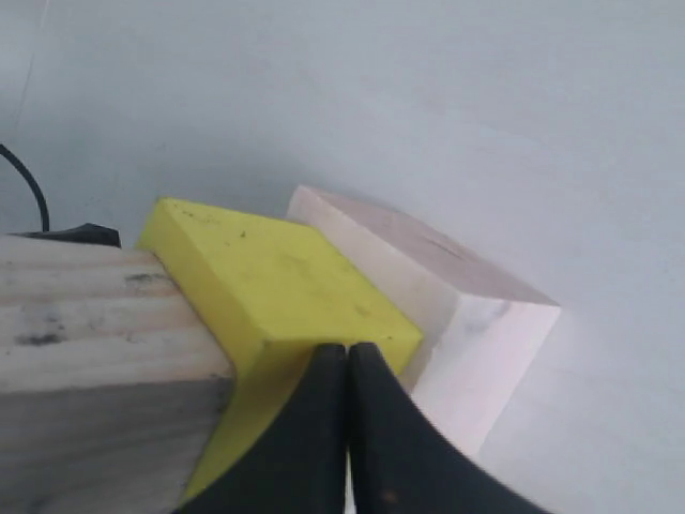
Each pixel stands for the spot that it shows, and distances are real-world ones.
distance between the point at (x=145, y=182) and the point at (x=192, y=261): 33.6cm
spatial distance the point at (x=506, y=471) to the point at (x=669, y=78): 16.3cm
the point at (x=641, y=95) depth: 19.9cm
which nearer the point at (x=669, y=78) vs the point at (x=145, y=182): the point at (x=669, y=78)
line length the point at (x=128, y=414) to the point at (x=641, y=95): 20.1cm
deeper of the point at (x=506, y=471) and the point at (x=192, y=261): the point at (x=506, y=471)
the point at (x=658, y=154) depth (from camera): 19.3cm
